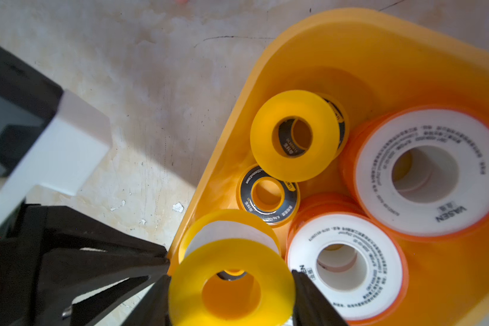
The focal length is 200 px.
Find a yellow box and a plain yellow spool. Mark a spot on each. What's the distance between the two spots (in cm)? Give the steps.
Yellow box: at (355, 54), depth ≈ 12.8 cm
Plain yellow spool: at (298, 104), depth ≈ 13.5 cm
Gap across the image ≈ 4.4 cm
Depth gap = 13.5 - 12.8 = 0.7 cm
Total distance = √(gap across the image² + depth gap²) = √(4.4² + 0.7²) = 4.5 cm
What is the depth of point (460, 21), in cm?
13.7
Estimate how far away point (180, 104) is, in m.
0.209
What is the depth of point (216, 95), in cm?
19.6
